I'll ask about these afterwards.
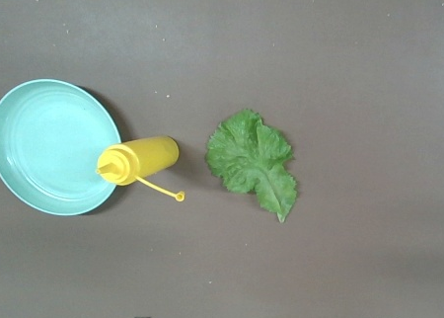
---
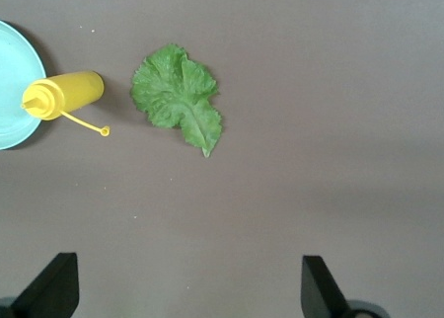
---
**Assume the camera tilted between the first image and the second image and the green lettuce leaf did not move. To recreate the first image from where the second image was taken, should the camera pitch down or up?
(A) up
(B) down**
(A)

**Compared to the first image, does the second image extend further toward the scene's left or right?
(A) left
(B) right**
(B)

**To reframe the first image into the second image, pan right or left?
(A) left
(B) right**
(B)

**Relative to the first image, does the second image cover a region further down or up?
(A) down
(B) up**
(A)

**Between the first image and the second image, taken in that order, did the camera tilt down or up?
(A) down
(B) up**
(A)

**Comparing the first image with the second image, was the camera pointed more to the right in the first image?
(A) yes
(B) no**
(B)

